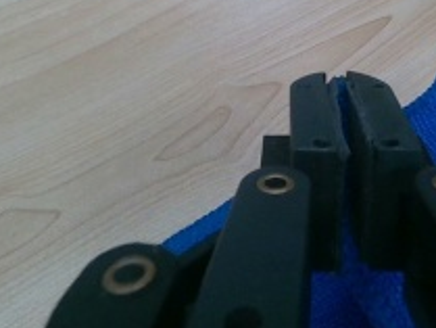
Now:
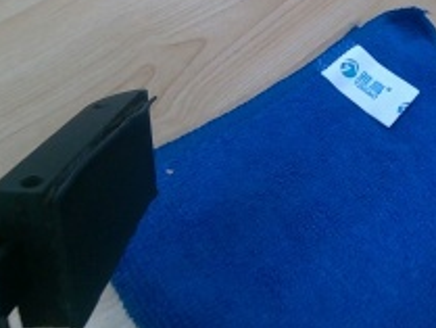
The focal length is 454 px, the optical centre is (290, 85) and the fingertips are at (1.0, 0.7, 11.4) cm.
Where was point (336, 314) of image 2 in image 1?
out of view
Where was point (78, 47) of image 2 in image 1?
[157, 82]
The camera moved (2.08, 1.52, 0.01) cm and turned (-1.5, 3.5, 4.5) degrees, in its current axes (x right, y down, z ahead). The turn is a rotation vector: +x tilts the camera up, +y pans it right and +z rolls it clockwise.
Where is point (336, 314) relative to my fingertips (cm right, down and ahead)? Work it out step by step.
In image 1: out of view, so can't triangulate
Estimated depth ≈ 14.5 cm
Right of the camera = (x − centre x) × depth ÷ focal length = (336 − 290) × 14.5 ÷ 454 = 1.5 cm
Down from the camera = (y − centre y) × depth ÷ focal length = (314 − 85) × 14.5 ÷ 454 = 7.3 cm
From the fingertips = (right, down, depth) − fingertips = (1.5, 7.3, 14.5) − (1.0, 0.7, 11.4) = (0.5, 6.6, 3.1) cm
Between the fingers? no
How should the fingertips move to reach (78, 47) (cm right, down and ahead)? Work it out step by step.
In image 1: (157, 82)
Lens distortion: small
With the camera's turn undone = (157, 82) rotated by (1.5, -3.5, -4.5) degrees = (126, 82)
Shift in x = 126 − 78 = 48 px
Pixels from centre = 126 − 290 = -164 px
Depth = (focal length × move right − pixels from centre × move ahead) ÷ shift = (454 × 2.08 − (-164) × 0.01) ÷ 48 = (944.32 − (-1.64)) ÷ 48 = 945.96 ÷ 48 = 19.7 cm
Right of the camera = (x − centre x) × depth ÷ focal length = (78 − 290) × 19.7 ÷ 454 = -9.2 cm
Down from the camera = (y − centre y) × depth ÷ focal length = (47 − 85) × 19.7 ÷ 454 = -1.6 cm
From the fingertips = (right, down, depth) − fingertips = (-9.2, -1.6, 19.7) − (1.0, 0.7, 11.4) = (-10.2, -2.3, 8.3) cm
Between the fingers? no
